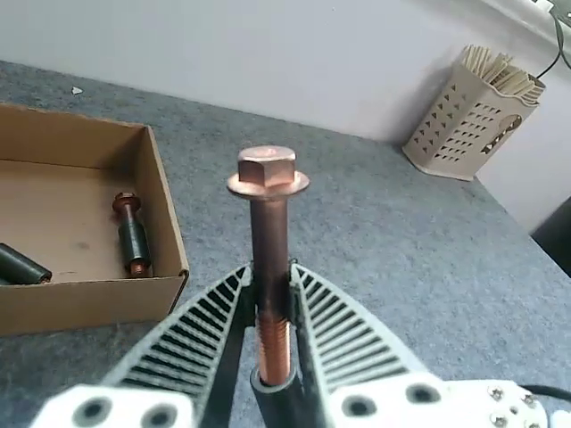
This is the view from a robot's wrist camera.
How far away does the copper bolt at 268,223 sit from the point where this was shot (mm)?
104
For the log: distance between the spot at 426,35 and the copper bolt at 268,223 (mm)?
538
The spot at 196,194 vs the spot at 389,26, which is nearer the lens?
spot at 196,194
